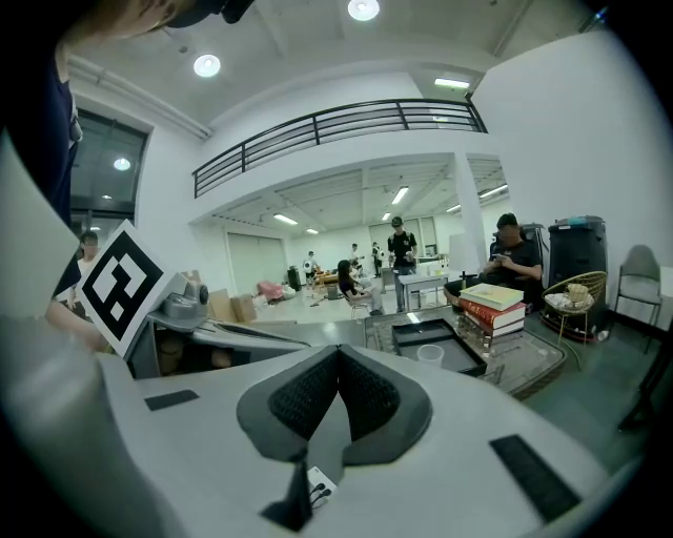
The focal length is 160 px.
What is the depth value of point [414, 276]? 230.1 centimetres
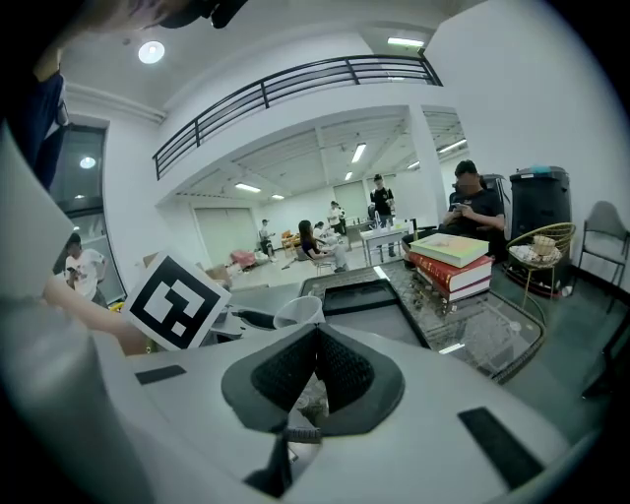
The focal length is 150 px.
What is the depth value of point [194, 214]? 344.8 centimetres
